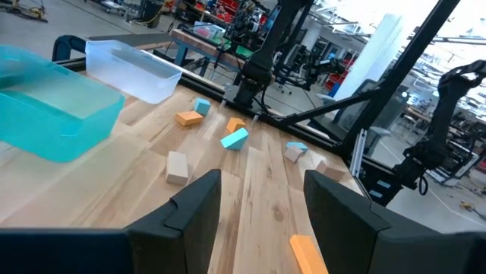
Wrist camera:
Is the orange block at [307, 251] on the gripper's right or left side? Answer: right
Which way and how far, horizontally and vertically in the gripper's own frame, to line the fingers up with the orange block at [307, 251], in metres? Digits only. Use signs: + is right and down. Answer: [0.077, 0.205]
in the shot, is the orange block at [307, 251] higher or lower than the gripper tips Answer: lower
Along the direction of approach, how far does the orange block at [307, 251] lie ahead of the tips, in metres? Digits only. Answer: 0.168
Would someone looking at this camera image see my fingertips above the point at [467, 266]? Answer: yes
